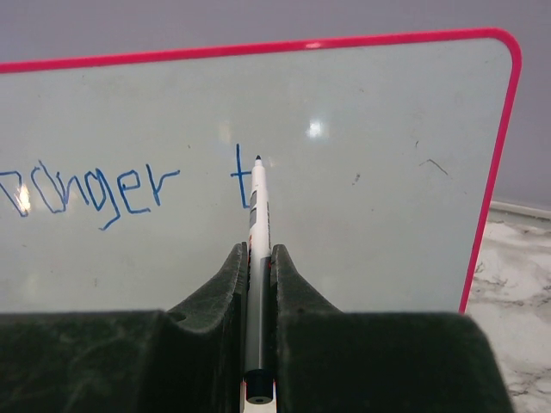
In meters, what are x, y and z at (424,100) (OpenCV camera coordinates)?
(0.096, -0.071, 0.219)

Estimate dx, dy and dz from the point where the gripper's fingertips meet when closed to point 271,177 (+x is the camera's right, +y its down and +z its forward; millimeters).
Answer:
(1, -42, 89)

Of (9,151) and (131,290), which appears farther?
(131,290)

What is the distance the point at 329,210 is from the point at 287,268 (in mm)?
137

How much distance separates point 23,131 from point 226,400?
0.754 feet

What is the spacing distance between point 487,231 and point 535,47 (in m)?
0.232

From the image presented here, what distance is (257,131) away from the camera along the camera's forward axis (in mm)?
224

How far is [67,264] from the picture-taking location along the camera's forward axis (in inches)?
10.30

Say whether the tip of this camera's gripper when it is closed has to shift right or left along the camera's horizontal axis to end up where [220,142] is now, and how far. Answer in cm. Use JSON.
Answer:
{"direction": "left", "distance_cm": 3.3}

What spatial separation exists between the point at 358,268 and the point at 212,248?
0.388ft

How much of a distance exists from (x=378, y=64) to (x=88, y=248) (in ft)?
0.803

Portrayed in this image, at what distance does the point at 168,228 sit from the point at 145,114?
83 millimetres

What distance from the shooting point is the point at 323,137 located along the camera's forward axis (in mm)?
227

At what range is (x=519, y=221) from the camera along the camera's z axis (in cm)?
47.1

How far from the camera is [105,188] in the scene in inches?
9.29

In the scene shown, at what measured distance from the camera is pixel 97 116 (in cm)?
21.5

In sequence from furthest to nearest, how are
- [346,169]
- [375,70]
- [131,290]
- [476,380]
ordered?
[131,290], [346,169], [375,70], [476,380]

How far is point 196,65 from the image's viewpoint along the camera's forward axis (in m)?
0.205

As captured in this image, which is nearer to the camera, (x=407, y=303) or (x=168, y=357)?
(x=168, y=357)

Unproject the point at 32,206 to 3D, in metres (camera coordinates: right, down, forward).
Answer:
(-0.177, -0.002, 0.240)

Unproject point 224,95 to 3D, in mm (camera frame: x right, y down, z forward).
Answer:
(-34, -72, 213)

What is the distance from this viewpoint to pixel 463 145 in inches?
9.16

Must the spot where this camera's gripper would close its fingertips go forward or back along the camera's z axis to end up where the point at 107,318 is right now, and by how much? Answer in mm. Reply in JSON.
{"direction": "back", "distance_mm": 114}

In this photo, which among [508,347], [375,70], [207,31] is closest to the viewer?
[375,70]

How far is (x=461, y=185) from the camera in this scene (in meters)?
0.245

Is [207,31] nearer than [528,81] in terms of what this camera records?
No

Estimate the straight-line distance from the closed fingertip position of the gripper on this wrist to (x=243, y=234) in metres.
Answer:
0.109
